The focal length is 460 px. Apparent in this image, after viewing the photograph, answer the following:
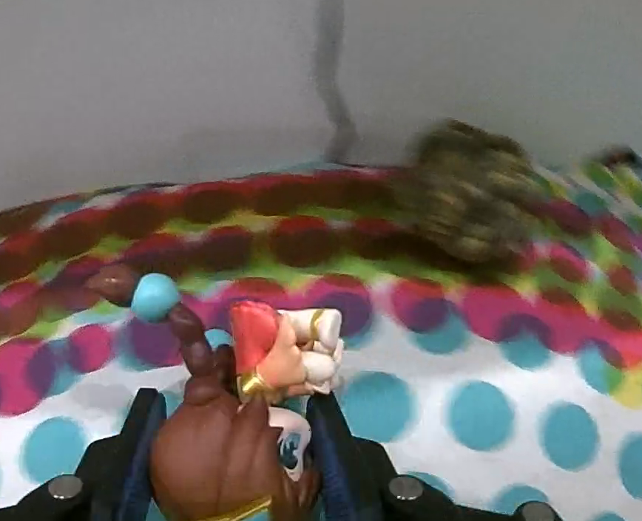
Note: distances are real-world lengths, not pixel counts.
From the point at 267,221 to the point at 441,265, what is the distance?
7.4 cm

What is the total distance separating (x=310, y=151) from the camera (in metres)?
0.217

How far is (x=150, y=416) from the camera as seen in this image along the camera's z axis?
0.097m

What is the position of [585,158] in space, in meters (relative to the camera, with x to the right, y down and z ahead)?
(0.169, -0.064, 0.246)

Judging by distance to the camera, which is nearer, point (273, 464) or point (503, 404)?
point (273, 464)

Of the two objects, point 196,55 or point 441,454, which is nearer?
point 441,454

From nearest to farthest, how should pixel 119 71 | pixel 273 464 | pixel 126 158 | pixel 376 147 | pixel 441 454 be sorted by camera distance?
1. pixel 273 464
2. pixel 441 454
3. pixel 119 71
4. pixel 126 158
5. pixel 376 147

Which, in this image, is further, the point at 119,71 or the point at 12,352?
the point at 119,71

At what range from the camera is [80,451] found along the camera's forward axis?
0.117 meters

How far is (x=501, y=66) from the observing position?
19.8cm

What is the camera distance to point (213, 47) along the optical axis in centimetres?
17.1

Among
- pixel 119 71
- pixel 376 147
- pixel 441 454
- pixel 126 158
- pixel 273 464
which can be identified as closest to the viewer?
pixel 273 464

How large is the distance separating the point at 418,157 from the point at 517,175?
0.037 m

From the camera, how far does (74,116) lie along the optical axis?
17.6 centimetres

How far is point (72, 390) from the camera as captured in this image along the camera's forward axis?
0.131m

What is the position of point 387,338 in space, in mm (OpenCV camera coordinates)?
(23, 26, 153)

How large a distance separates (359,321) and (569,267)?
4.01 inches

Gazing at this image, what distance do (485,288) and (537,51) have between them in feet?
0.413

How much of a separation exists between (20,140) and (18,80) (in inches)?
1.29

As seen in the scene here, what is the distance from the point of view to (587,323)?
0.160 metres

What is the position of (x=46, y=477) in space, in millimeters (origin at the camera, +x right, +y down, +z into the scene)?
(-82, 68, 109)

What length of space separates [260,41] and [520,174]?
0.114 meters

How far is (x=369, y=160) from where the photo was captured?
22.7cm
